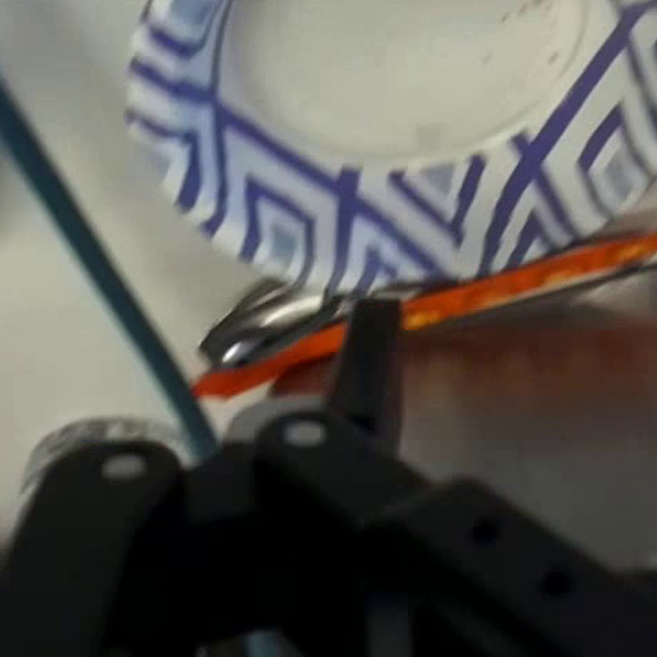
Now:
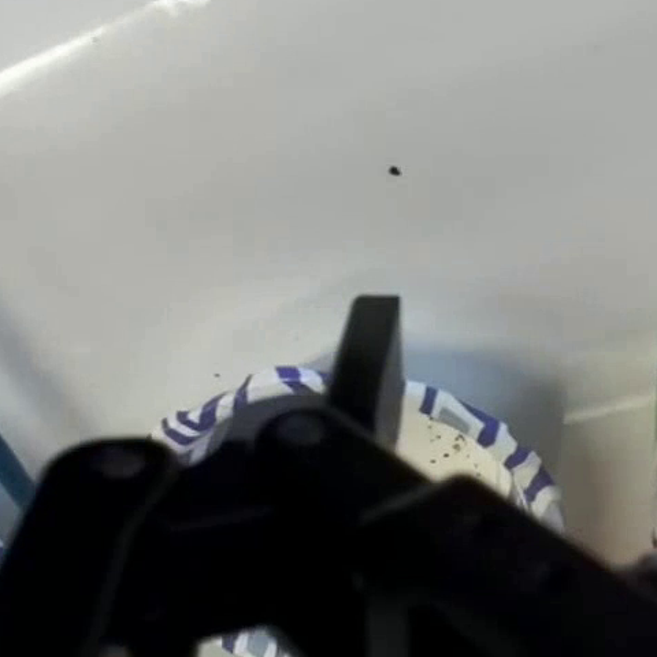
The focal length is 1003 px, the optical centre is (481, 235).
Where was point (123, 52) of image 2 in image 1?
out of view
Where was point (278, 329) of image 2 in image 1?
out of view
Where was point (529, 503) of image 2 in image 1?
out of view
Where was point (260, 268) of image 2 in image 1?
out of view
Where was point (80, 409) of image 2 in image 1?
out of view
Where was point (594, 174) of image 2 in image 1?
out of view
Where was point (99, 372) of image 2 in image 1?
out of view
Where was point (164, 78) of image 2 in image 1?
out of view
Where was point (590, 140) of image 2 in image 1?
out of view
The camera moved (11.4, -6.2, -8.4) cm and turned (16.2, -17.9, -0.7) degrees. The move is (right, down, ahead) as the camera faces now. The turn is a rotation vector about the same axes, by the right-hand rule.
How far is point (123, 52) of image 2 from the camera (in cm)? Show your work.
Same point in image 1: out of view, so can't triangulate
Depth by eye ~ 28.8 cm
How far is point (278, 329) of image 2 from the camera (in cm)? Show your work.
Same point in image 1: out of view, so can't triangulate
Depth by eye ~ 33.8 cm
